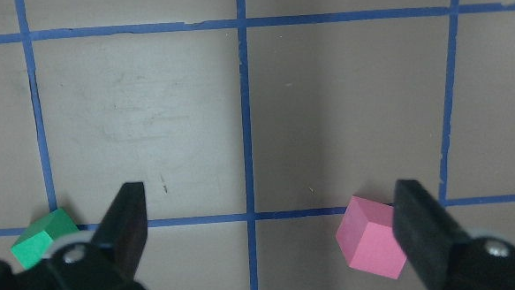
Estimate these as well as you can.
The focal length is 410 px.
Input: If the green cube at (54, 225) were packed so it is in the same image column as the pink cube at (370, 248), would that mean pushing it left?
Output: No
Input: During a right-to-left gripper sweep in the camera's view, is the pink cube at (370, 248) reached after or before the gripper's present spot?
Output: Before
